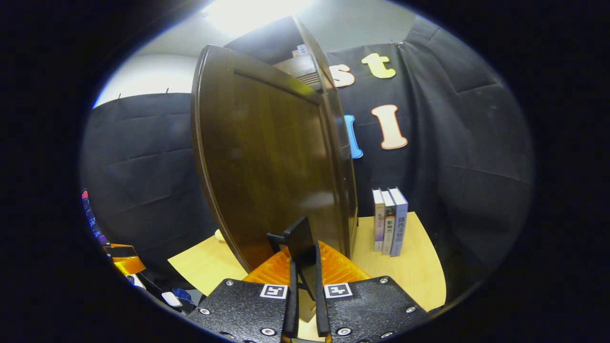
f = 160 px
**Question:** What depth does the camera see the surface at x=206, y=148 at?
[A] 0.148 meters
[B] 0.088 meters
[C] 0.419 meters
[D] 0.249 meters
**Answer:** [B] 0.088 meters

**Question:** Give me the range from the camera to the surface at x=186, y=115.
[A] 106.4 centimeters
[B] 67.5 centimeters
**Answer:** [A] 106.4 centimeters

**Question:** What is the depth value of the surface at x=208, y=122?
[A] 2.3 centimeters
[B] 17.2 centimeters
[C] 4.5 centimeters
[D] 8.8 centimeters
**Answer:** [D] 8.8 centimeters

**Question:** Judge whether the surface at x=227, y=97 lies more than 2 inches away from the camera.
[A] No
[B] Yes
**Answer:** [B] Yes

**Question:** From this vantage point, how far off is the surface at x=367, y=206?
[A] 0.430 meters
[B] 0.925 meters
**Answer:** [B] 0.925 meters

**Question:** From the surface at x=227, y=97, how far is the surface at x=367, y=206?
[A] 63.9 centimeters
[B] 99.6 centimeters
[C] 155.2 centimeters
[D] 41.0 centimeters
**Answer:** [B] 99.6 centimeters

